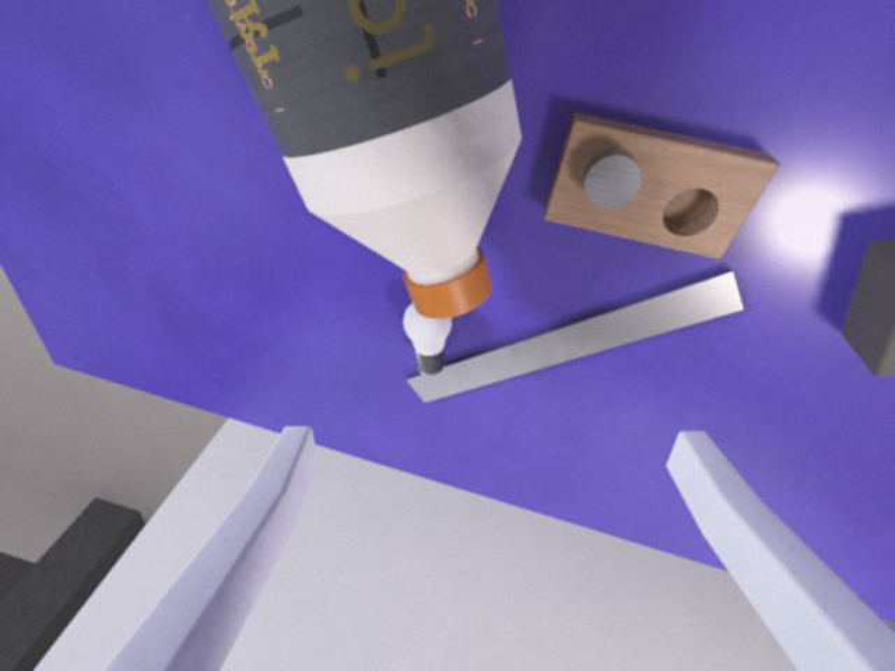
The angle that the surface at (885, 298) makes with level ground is 90 degrees.
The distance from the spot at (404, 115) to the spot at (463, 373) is 0.151 metres.
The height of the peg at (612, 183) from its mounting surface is 0.008 metres.
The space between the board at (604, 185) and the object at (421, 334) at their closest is 0.060 metres.
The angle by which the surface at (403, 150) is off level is 18 degrees.
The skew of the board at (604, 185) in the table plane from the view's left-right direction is 8 degrees.
